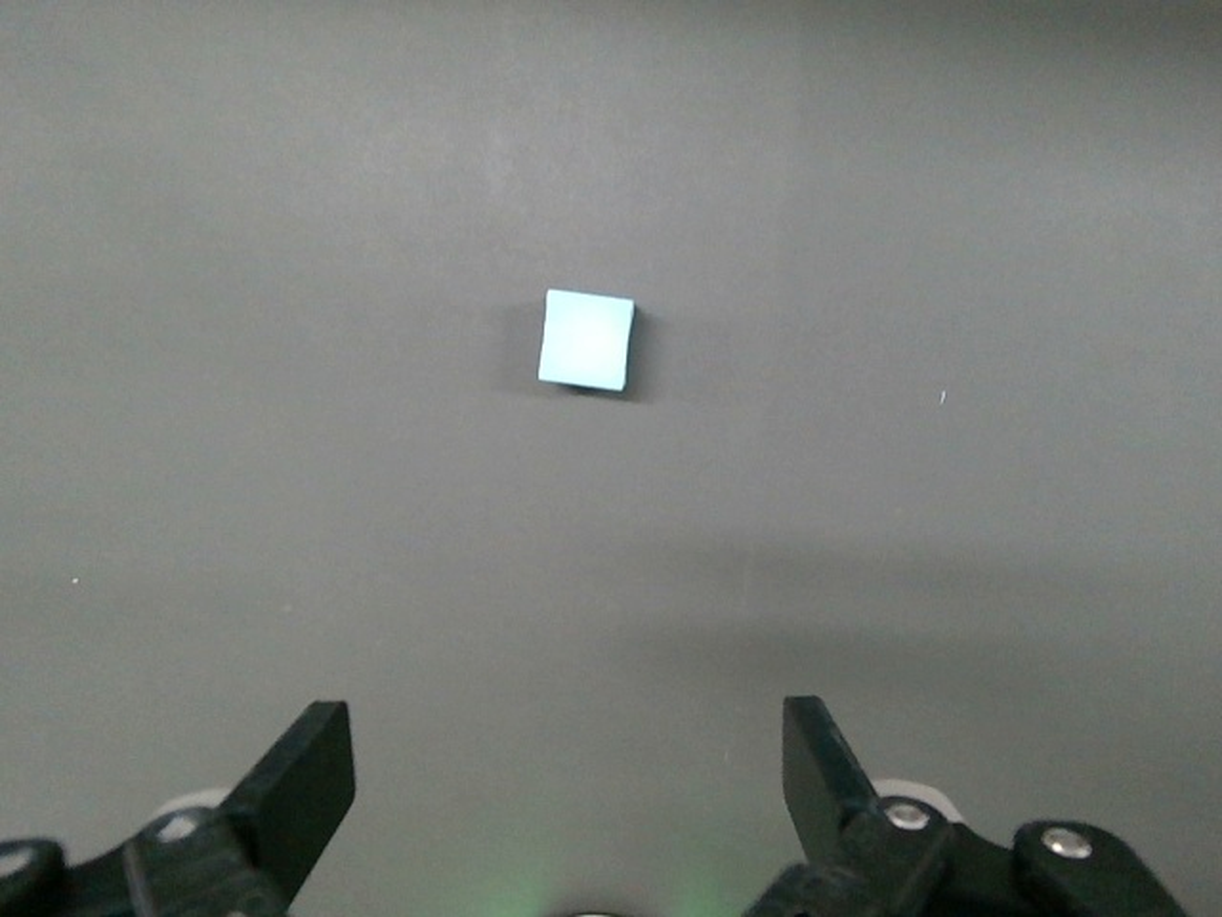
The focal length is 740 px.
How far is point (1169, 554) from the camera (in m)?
0.570
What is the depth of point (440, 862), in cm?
65.8
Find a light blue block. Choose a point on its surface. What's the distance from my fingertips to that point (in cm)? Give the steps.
Where the fingertips would meet: pixel (570, 746), depth ≈ 16.4 cm
Light blue block: pixel (587, 325), depth ≈ 50.3 cm
Ahead = object depth - fingertip depth = 50.3 - 16.4 = 33.9 cm
Right of the fingertips ≈ -1.0 cm
Down from the fingertips ≈ -15.8 cm
Distance = √(ahead² + right² + down²) = √(33.9² + (-1.0)² + (-15.8)²) = 37.4 cm
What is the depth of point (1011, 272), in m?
0.538
